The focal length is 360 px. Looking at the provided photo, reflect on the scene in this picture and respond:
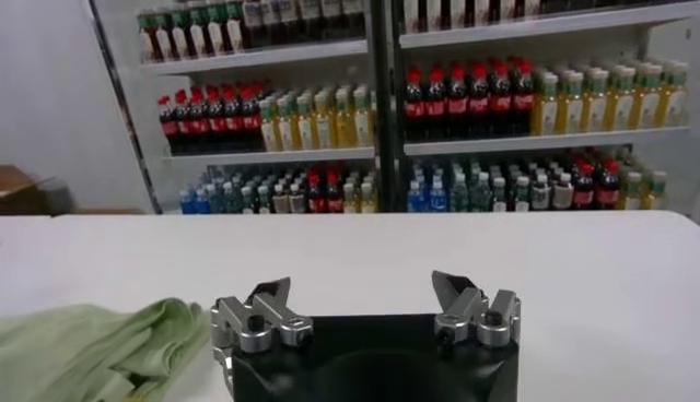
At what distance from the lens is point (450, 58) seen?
1.406m

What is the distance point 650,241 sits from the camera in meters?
0.478

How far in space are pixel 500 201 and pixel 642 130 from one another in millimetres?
473

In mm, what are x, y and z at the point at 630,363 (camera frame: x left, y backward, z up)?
(-246, -320, -141)

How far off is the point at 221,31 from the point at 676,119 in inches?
60.31

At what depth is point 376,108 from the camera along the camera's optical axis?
3.840 ft

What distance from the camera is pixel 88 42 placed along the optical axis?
6.533ft

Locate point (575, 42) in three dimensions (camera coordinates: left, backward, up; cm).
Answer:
(-83.7, -135.5, 61.6)

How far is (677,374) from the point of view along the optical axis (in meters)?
0.307

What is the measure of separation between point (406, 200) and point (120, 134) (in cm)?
188.6

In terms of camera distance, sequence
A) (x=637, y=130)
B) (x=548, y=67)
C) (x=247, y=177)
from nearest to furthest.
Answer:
1. (x=637, y=130)
2. (x=548, y=67)
3. (x=247, y=177)

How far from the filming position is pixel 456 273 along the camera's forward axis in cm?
46.1

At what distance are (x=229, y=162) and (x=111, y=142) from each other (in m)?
1.344

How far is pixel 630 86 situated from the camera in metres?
1.113

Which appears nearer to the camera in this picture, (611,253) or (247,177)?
(611,253)

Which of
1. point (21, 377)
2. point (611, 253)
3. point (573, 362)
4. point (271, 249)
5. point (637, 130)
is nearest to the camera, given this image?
point (573, 362)

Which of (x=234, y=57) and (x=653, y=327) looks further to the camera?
(x=234, y=57)

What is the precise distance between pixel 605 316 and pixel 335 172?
1.163 metres

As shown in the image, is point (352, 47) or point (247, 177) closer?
point (352, 47)

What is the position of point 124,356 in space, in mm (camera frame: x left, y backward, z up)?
(238, -373, -157)

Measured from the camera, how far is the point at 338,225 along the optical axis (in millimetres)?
608

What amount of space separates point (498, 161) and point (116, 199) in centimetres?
239.6

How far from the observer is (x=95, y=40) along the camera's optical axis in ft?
6.481
